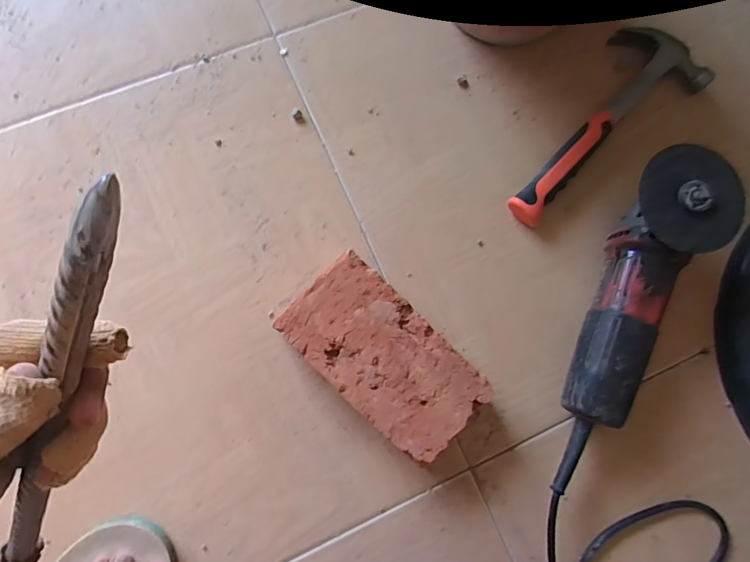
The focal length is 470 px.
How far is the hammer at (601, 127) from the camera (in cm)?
49.7
